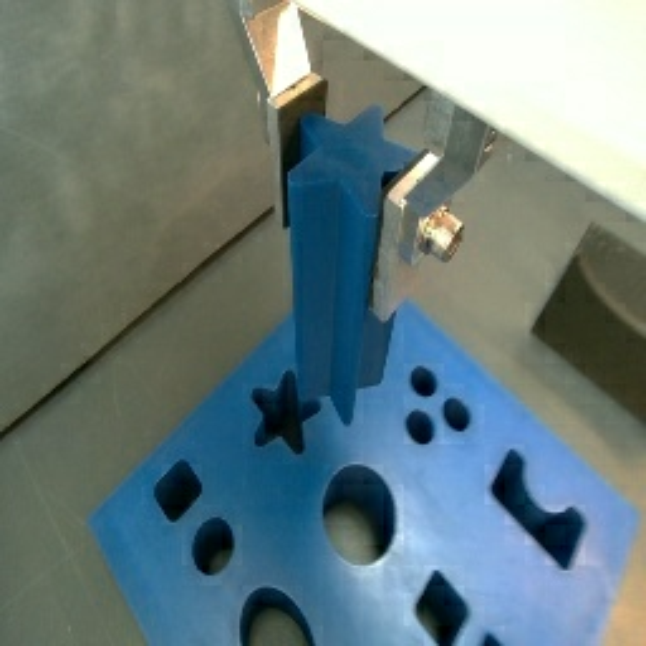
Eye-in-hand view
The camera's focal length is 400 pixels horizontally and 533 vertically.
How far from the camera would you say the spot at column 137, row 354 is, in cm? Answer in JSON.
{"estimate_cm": 32.6}
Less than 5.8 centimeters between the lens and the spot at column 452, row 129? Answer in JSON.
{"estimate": false}
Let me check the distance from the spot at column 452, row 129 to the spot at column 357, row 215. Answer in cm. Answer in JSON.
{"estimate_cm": 3.1}
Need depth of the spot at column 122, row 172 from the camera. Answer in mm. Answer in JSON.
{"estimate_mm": 326}
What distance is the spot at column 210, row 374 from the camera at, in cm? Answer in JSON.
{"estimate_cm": 32.1}
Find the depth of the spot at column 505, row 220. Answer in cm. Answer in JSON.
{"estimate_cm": 42.5}
